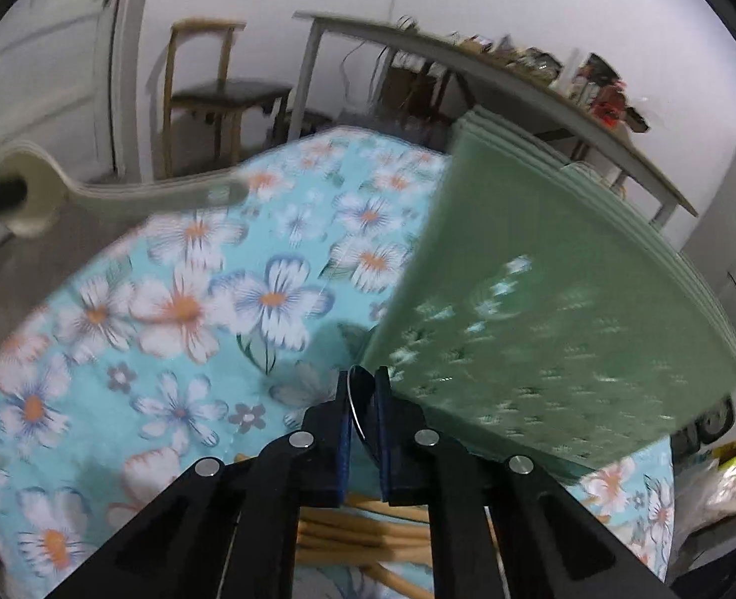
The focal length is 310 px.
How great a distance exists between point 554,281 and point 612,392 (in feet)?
0.218

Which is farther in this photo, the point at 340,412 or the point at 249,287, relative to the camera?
the point at 249,287

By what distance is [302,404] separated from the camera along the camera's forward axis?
145 millimetres

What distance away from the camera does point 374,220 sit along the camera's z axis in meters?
0.271

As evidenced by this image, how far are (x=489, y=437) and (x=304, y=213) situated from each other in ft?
0.709

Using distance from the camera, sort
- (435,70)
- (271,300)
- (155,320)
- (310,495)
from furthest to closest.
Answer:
1. (435,70)
2. (271,300)
3. (155,320)
4. (310,495)

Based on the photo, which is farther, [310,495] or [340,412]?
[340,412]

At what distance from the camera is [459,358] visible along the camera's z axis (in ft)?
0.376

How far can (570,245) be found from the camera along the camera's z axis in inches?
2.78

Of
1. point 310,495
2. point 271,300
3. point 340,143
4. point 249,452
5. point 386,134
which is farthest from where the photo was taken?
point 386,134

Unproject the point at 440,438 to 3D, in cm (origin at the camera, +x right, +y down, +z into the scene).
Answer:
(2.0, 3.7, 7.5)

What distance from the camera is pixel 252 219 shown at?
22.3cm

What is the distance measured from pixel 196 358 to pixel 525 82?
76.7 centimetres

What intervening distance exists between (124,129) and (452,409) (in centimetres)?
147.1

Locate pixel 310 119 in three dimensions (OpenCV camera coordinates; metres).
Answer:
(-0.290, -0.931, 1.370)

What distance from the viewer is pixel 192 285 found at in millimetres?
168

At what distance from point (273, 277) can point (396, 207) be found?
0.159 metres

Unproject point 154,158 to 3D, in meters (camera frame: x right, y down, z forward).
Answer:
(-0.890, -0.601, 0.960)

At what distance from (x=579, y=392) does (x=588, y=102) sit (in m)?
1.147

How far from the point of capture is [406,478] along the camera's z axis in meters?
0.065

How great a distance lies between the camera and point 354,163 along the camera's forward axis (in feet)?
1.133

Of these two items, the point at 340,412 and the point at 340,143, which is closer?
the point at 340,412

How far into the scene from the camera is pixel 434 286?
0.097 metres
